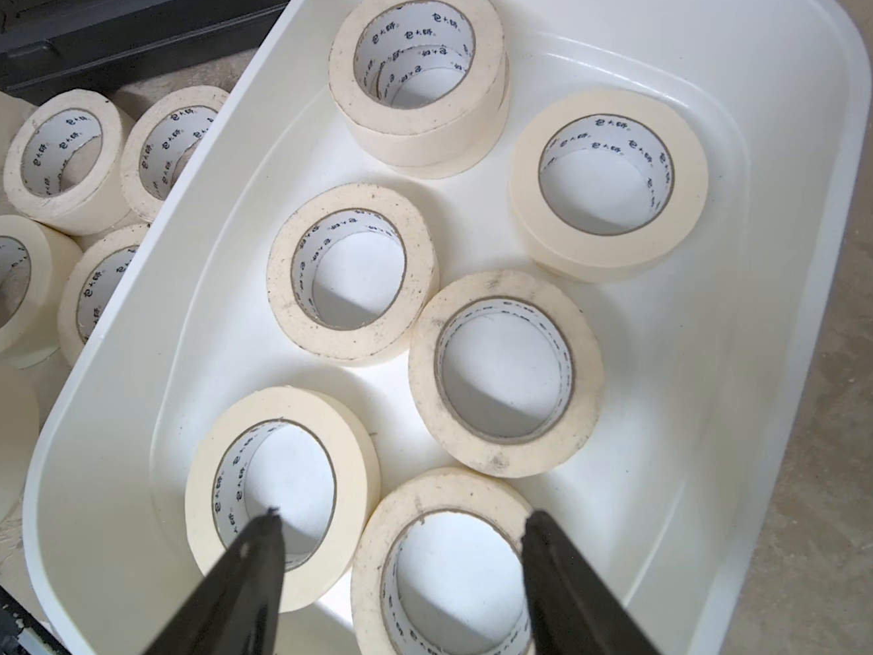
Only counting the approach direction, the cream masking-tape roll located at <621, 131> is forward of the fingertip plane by 24.9cm.
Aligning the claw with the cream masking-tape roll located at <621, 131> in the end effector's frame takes 14.9cm to the right and 4.1cm up.
